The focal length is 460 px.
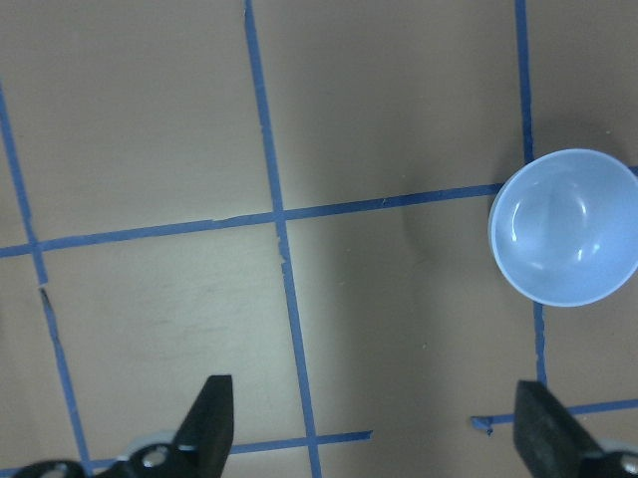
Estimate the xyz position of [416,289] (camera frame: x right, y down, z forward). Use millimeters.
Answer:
(93, 48, 454)

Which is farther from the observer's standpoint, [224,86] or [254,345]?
[254,345]

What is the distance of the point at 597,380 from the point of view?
47.0 cm

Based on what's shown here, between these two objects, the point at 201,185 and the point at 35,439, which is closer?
the point at 201,185

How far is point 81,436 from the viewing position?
19.03 inches

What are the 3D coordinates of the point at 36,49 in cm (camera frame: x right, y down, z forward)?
(-25.9, -17.4, 41.7)

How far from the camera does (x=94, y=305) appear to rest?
45.8 cm

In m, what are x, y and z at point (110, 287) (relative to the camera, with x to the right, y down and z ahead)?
(-0.208, 0.046, 0.455)

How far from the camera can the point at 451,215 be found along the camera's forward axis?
0.44 meters

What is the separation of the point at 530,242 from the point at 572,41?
18.5 centimetres

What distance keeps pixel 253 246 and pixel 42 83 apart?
0.24 metres

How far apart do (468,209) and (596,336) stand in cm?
18.6

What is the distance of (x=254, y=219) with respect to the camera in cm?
44.3

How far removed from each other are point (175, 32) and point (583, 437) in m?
0.43

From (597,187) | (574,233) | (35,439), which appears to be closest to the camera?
(597,187)

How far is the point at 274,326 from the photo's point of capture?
461 mm

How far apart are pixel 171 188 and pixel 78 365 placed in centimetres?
20.8

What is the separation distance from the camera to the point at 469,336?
462 mm

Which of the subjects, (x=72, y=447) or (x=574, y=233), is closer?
(x=574, y=233)

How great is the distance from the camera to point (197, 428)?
0.382 ft

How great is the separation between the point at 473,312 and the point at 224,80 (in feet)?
1.06

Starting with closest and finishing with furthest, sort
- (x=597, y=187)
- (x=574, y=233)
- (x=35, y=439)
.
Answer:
(x=597, y=187) → (x=574, y=233) → (x=35, y=439)

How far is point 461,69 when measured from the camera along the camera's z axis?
0.42 meters
